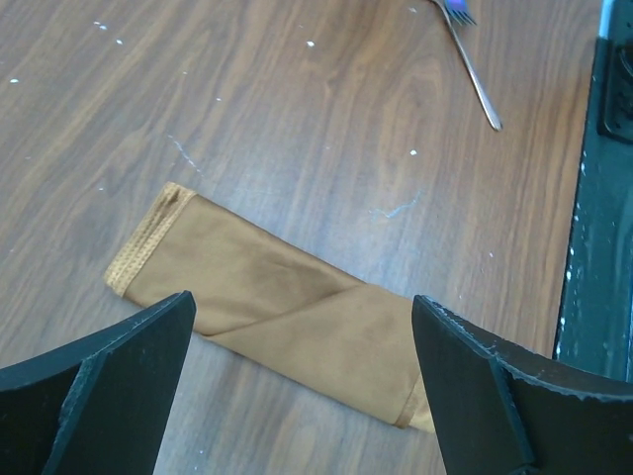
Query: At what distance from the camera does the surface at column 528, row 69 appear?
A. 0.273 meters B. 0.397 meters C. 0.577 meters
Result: B
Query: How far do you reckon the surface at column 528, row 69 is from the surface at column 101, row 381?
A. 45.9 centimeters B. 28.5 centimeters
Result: A
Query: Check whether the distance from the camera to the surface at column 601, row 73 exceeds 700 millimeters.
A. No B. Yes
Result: A
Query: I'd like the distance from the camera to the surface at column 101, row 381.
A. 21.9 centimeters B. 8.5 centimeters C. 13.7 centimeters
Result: B
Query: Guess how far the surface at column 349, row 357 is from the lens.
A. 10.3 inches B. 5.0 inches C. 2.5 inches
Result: A
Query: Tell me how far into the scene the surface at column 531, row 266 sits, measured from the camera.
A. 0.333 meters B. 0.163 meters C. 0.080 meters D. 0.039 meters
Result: A
